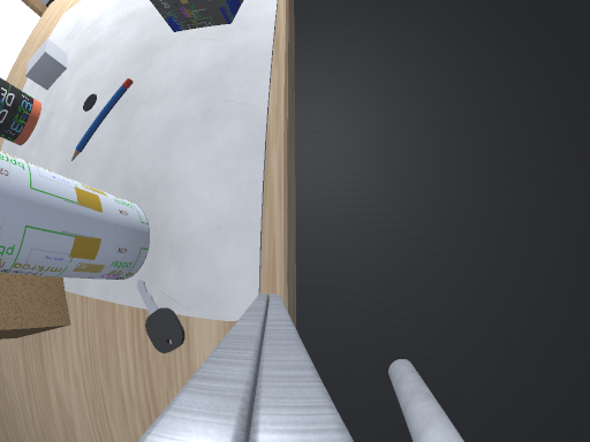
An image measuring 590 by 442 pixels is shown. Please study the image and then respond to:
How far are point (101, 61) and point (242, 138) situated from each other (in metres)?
0.220

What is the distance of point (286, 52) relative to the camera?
0.584 ft

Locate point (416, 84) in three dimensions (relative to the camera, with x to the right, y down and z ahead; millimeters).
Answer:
(513, -576, 1037)

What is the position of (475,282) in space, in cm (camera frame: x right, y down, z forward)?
(64.2, 21.9, 86.2)

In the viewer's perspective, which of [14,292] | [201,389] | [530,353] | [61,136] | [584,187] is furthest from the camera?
[584,187]

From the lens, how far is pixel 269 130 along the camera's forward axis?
0.167 metres

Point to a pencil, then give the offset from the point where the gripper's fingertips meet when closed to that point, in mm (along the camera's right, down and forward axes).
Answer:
(101, 116), offset (-156, -117, 95)

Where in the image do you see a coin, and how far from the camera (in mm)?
(90, 103), 208 mm

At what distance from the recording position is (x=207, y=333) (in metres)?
0.151

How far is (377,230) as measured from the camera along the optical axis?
96.6 cm

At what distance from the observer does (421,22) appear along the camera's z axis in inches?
43.04

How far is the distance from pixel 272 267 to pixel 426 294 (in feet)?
2.969

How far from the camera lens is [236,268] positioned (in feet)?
0.500

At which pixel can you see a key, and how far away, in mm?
[161, 324], 152 mm

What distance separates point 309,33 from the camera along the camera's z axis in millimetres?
1186

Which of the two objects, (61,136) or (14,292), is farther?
(61,136)

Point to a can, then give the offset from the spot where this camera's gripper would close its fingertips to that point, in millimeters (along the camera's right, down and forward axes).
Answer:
[66, 226], offset (-93, -25, -1)

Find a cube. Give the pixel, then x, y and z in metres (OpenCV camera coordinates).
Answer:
[46, 65], at (-0.305, -0.192, 0.218)

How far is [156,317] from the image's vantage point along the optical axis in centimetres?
15.3

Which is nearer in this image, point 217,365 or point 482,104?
point 217,365

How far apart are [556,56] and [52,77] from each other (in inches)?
79.64

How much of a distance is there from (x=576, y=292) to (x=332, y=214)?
111.5 centimetres
